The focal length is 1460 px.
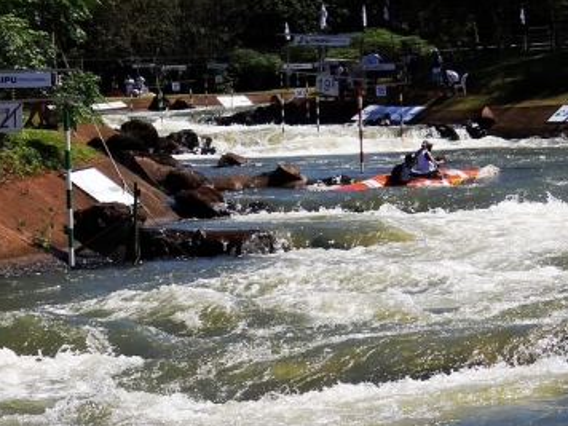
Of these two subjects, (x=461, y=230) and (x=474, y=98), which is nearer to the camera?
(x=461, y=230)

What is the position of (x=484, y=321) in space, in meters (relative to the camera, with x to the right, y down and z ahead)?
(2.27, 1.23, 16.70)

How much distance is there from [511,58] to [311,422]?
5870 centimetres

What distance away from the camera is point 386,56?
249ft

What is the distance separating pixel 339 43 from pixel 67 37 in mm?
9980

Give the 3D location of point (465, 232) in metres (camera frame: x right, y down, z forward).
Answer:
(3.12, 0.33, 25.31)

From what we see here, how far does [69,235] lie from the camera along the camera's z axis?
24.2m

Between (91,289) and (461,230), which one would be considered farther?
(461,230)

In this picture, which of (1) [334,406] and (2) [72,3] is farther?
(2) [72,3]

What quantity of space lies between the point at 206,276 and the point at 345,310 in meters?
4.05

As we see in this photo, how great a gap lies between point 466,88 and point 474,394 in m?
52.5

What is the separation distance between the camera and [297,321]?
17.8m

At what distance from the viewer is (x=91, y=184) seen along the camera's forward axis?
29.5 metres

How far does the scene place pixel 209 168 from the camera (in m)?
44.3

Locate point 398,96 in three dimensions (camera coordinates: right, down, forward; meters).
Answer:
(5.24, -5.35, 67.21)

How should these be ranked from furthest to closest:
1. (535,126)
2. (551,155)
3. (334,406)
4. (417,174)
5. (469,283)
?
(535,126)
(551,155)
(417,174)
(469,283)
(334,406)

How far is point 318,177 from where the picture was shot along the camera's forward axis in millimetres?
38969

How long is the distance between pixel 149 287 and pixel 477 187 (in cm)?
1350

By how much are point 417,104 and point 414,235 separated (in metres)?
40.4

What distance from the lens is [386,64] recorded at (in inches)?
2677

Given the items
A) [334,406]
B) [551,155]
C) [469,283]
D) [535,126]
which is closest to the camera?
[334,406]

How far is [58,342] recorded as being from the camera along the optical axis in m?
17.1

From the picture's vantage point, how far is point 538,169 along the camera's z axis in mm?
38455
